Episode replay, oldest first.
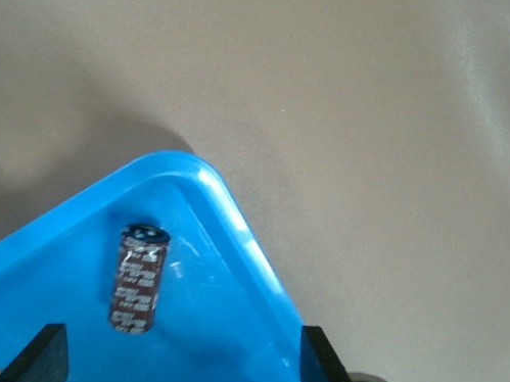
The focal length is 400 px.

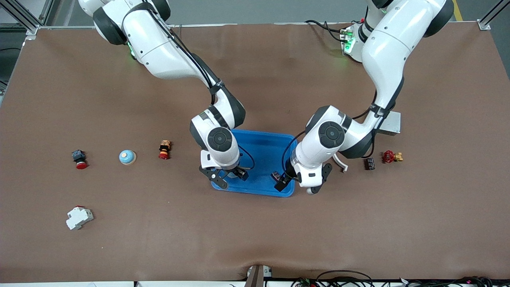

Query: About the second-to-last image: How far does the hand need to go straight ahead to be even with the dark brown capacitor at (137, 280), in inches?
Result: 2.5 in
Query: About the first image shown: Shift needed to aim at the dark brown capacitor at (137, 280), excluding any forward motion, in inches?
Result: Left 1.2 in / up 0.3 in
